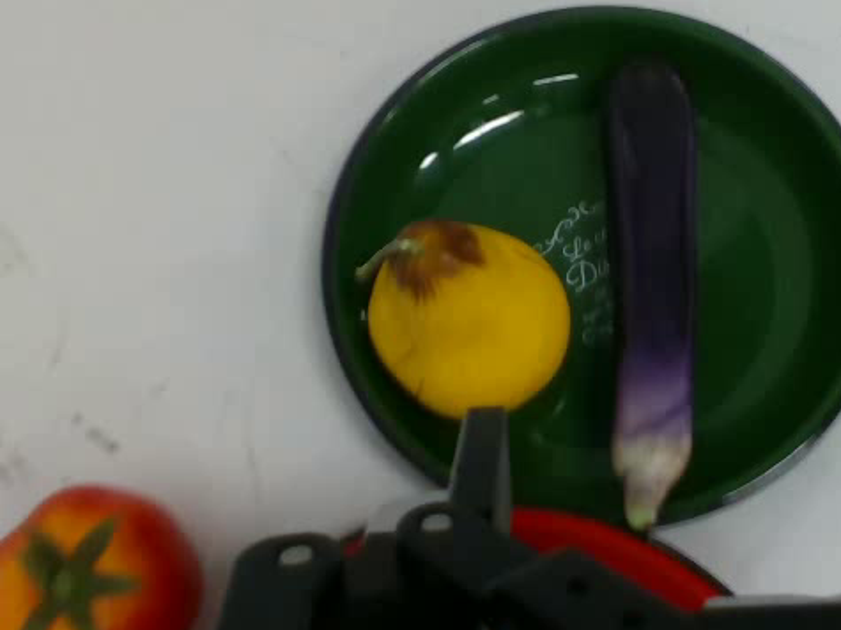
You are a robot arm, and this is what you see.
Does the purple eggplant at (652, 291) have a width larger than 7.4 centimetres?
no
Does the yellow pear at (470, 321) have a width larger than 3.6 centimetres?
yes
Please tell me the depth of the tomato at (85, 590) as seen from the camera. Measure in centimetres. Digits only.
35.1
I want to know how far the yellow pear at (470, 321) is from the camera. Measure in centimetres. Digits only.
36.9
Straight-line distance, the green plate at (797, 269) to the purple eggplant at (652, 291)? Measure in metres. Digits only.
0.071
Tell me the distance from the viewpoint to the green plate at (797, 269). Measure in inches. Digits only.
17.4
